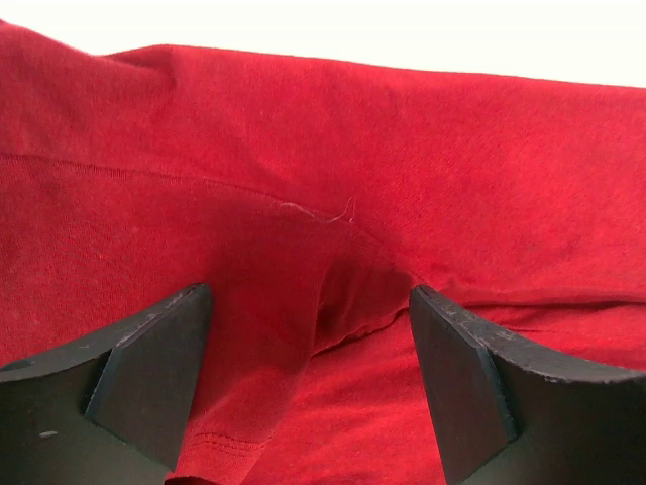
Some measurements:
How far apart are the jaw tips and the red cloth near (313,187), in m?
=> Estimated at 0.039 meters.
